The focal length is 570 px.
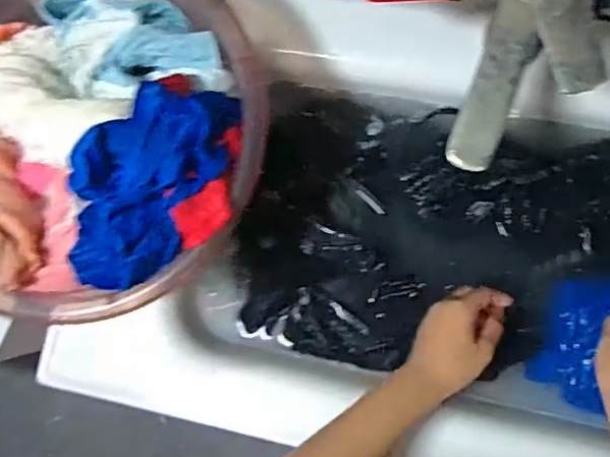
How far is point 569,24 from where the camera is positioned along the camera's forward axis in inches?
15.54

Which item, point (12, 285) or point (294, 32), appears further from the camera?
point (294, 32)

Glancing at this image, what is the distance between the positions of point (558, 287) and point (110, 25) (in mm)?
501

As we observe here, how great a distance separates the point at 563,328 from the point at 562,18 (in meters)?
0.31

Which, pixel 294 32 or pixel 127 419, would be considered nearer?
pixel 294 32

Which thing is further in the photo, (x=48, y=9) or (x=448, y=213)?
(x=448, y=213)

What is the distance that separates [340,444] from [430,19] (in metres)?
0.42

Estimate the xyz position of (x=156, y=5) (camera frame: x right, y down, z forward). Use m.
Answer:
(-0.136, -0.206, 0.540)

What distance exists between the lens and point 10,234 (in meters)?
0.50

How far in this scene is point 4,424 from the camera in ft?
4.18

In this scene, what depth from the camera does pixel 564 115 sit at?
1.907 feet

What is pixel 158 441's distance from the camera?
59.65 inches

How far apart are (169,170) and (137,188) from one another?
0.03 metres

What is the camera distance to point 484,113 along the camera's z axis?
433 millimetres

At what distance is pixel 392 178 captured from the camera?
0.62 metres

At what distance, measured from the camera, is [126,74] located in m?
0.53

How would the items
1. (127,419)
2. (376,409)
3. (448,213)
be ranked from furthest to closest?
(127,419), (448,213), (376,409)

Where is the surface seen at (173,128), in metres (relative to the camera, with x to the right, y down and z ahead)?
(-0.105, -0.081, 0.473)

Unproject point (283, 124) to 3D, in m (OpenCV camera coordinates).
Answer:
(-0.022, -0.115, 0.637)

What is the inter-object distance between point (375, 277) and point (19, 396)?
1015 mm

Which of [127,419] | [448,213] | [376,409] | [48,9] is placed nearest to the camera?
[376,409]

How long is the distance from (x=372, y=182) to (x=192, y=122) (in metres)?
0.23

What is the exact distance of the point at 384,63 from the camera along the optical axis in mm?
602
